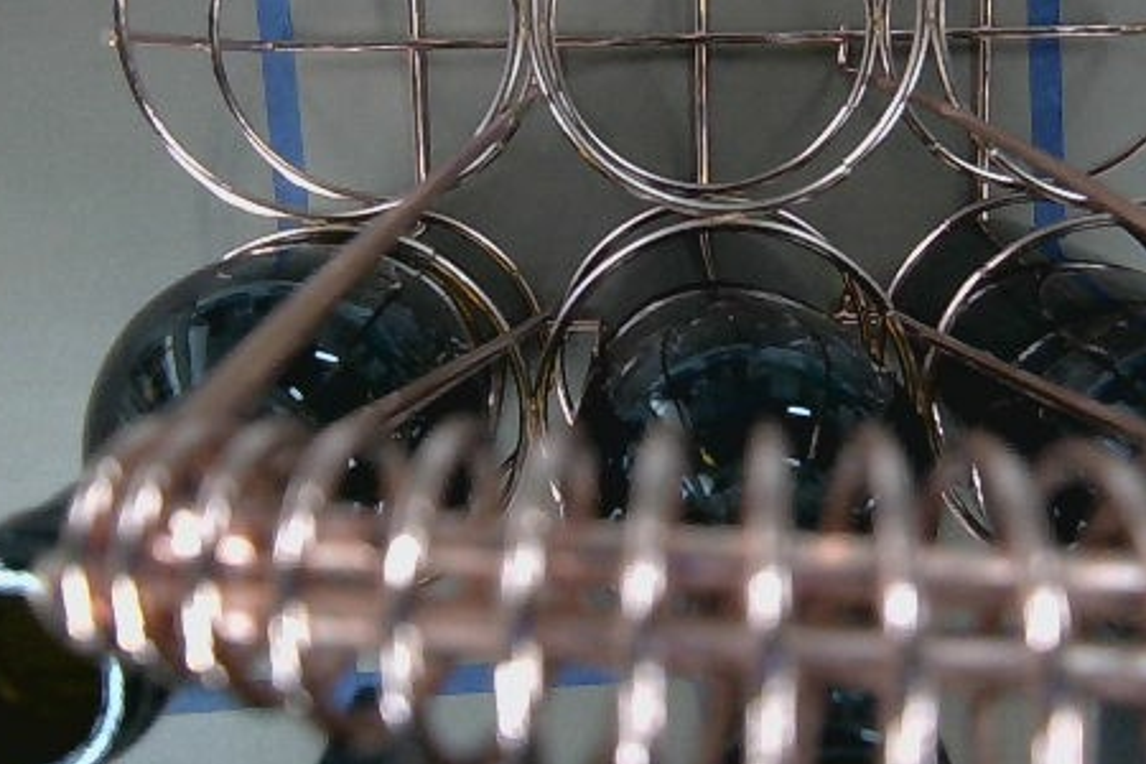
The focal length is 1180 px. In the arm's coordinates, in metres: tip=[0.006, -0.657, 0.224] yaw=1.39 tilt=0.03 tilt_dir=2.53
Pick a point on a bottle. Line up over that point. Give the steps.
Bottle: at (6, 714)
Where the gripper would land: (754, 709)
Offset right in the image: about -0.081 m
Offset up in the image: about 0.018 m
Image right, in the arm's axes = (cos(yaw), sin(yaw)) = (cos(1.39), sin(1.39)) = (0.180, 0.984)
Image up, in the arm's axes = (-sin(yaw), cos(yaw)) = (-0.984, 0.180)
Move = offset right * image right + offset up * image up = -0.081 * (0.180, 0.984) + 0.018 * (-0.984, 0.180) = (-0.032, -0.076) m
Goal = tip + move = (0.006, -0.657) + (-0.032, -0.076) = (-0.026, -0.733) m
Distance to move = sqrt((-0.032)^2 + (-0.076)^2) = 0.082 m
Lined up to begin with (within 0.02 m)? 0.082 >= 0.02, so no
